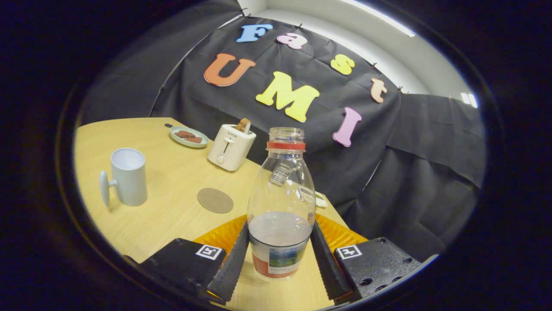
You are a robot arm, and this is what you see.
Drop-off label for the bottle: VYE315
> Checking: how far is the spot at pixel 220,235 from my camera right now, in metres? Answer in a sentence.
Measured from the camera, the spot at pixel 220,235 is 0.093 m away.
> Checking: how far is the small plate at pixel 189,137 from my camera right now, in metres? Answer in a sentence.
The small plate at pixel 189,137 is at a depth of 0.585 m.
> Is it the case that the wooden table at pixel 172,172 is closer to the camera than the spot at pixel 288,80?
Yes
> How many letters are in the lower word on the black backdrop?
Three
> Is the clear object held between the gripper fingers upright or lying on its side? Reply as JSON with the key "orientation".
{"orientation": "upright"}
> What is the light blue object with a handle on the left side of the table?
A mug
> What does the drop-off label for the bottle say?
The drop-off label for the bottle says VYE315.
